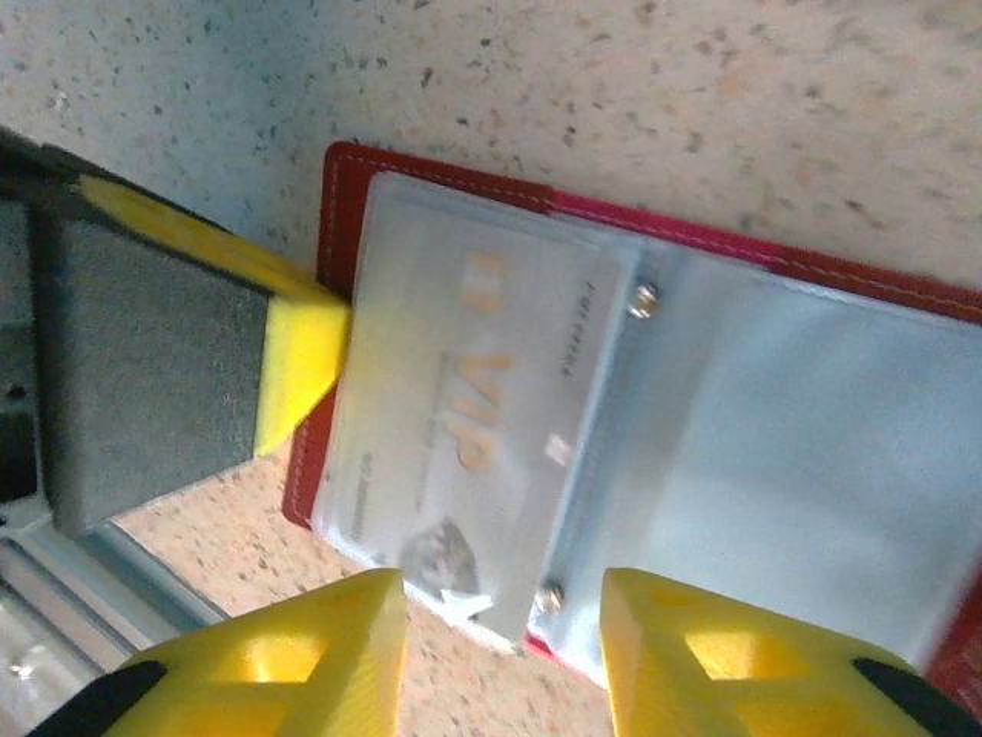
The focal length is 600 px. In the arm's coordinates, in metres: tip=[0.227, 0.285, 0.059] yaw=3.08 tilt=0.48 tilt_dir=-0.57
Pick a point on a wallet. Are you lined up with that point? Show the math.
Wallet: pixel (769, 446)
Spot straight below the gripper: (577, 497)
Offset right in the picture ≈ 0.036 m
Offset up in the picture ≈ 0.015 m
Picture right, in the arm's axes = (cos(yaw), sin(yaw)) = (cos(3.08), sin(3.08)) = (-0.998, 0.062)
Picture up, in the arm's axes = (-sin(yaw), cos(yaw)) = (-0.062, -0.998)
Move = offset right × picture right + offset up × picture up = 0.036 × (-0.998, 0.062) + 0.015 × (-0.062, -0.998) = (-0.037, -0.013) m
Goal = tip + move = (0.227, 0.285) + (-0.037, -0.013) = (0.190, 0.272) m
Length of the move = √((-0.037)² + (-0.013)²) = 0.039 m
Lined up (within 0.02 m)? 0.039 ≥ 0.02, so no
